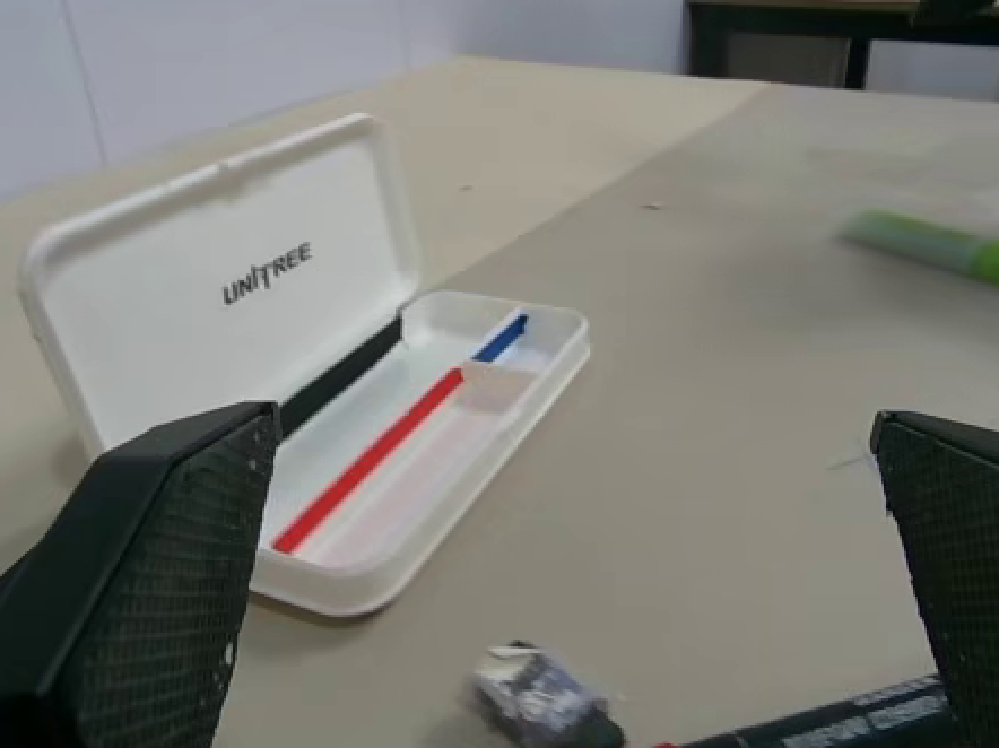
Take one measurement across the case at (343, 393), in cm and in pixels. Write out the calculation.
Real size ≈ 13.5 cm
Edges: (136, 195), (465, 509)
Size in the image = √((465 − 136)² + (509 − 195)²) = 455 px
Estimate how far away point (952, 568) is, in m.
0.085
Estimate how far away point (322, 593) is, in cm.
25.1
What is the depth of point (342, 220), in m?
0.337
